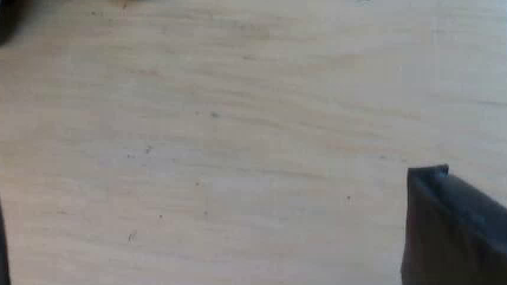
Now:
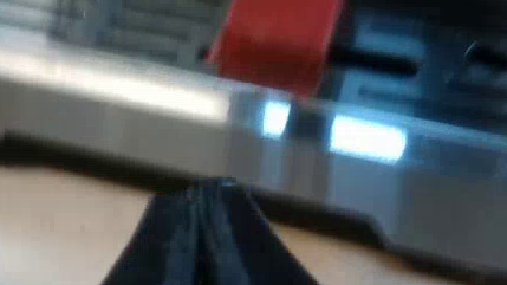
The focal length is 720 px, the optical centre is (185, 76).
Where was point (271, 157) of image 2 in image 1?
out of view
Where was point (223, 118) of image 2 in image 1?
out of view
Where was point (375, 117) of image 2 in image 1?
out of view
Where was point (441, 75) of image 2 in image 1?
out of view
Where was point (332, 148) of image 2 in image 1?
out of view
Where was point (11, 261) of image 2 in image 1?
out of view
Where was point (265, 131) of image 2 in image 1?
out of view
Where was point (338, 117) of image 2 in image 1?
out of view
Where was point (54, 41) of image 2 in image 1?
out of view
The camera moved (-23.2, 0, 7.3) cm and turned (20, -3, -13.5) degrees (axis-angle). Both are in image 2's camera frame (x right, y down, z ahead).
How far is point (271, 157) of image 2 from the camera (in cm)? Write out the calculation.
Match in image 1: out of view, so can't triangulate
Depth ≈ 27.3 cm
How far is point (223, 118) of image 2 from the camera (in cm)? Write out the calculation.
Match in image 1: out of view, so can't triangulate
Depth ≈ 27.4 cm
